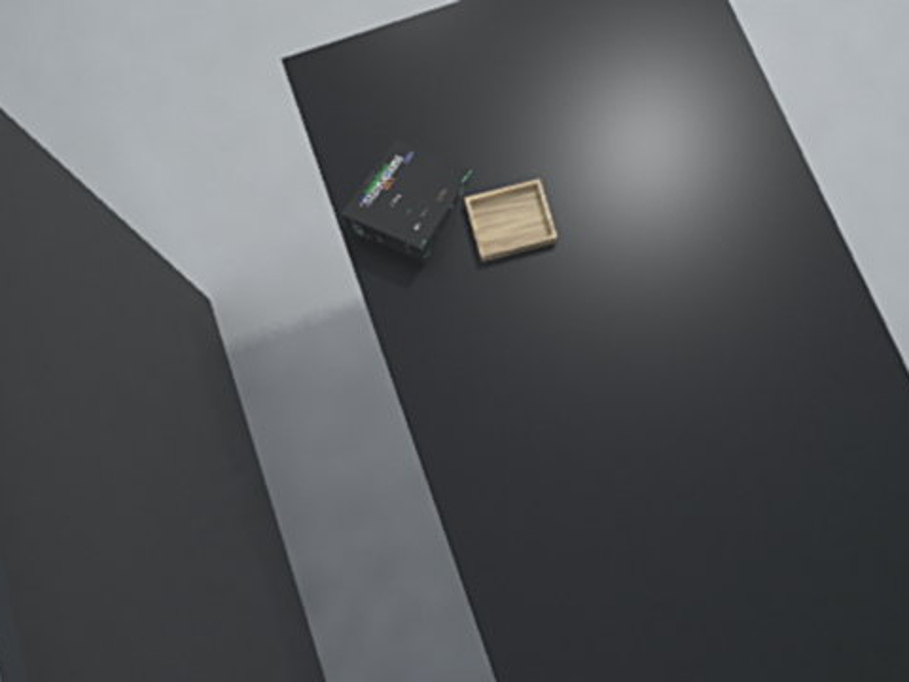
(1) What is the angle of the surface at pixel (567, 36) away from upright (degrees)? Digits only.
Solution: 90
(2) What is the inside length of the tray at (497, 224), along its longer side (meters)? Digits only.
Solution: 0.08
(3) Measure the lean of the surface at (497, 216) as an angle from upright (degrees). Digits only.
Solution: 90
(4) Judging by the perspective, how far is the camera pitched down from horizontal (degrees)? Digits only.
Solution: 75
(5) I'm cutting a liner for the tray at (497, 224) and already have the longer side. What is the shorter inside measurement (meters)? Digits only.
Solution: 0.07
